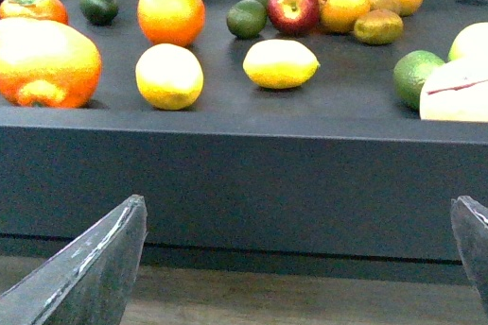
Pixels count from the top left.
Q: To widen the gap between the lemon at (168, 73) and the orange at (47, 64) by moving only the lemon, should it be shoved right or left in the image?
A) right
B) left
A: A) right
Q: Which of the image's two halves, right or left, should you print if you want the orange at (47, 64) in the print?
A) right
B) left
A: B) left
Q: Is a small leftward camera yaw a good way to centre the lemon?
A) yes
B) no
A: A) yes
